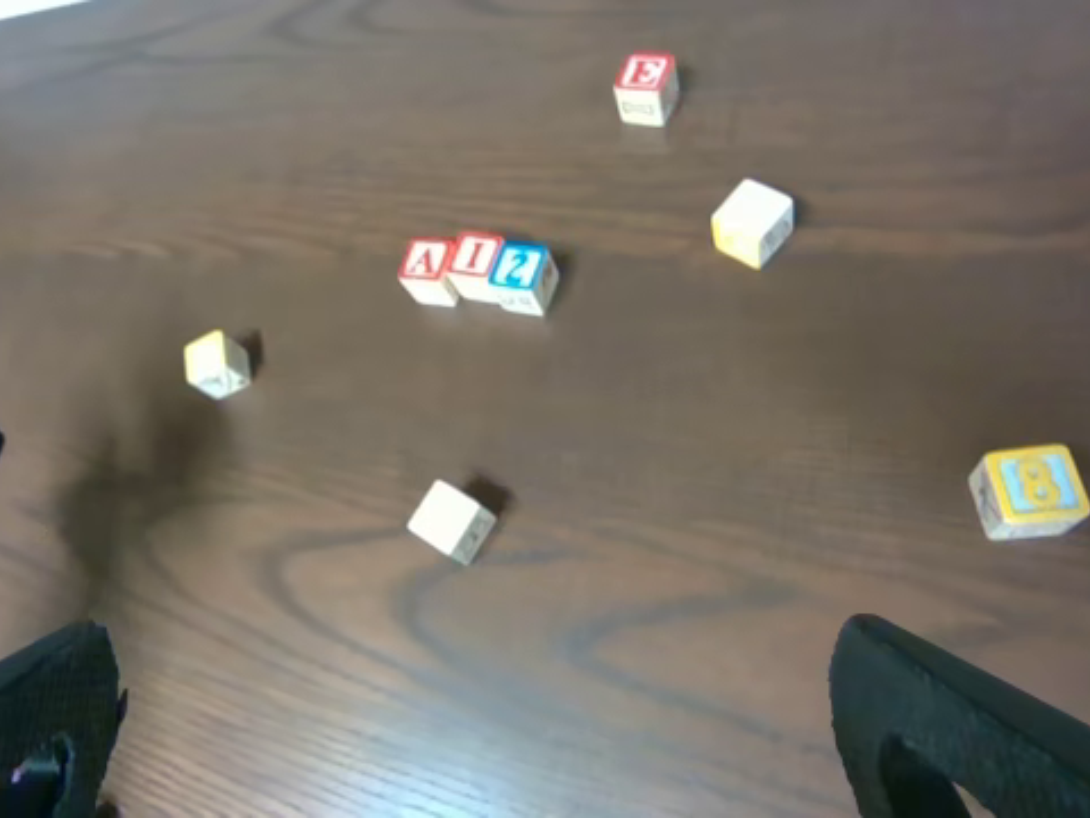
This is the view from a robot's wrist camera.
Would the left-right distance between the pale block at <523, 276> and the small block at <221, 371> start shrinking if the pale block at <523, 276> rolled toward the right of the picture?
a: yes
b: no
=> b
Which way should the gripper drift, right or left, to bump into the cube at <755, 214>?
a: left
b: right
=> b
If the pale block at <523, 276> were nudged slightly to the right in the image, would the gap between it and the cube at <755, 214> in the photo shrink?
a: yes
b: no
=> a
